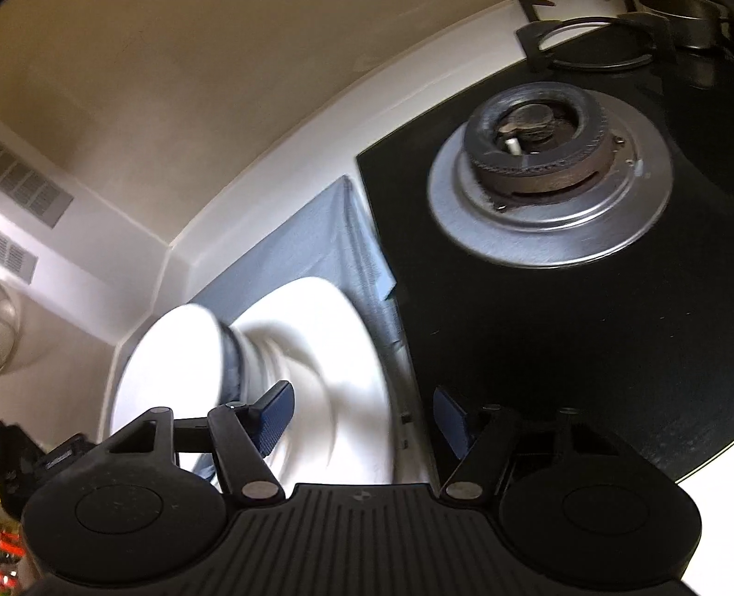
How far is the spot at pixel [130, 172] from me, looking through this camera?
42.6 centimeters
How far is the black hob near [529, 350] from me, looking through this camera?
17.7 centimeters
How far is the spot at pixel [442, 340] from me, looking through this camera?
21.4 centimeters
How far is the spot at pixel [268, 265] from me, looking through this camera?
38.3 centimeters
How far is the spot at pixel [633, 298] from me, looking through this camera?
15.0 centimeters
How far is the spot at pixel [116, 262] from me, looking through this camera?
43.8 centimeters
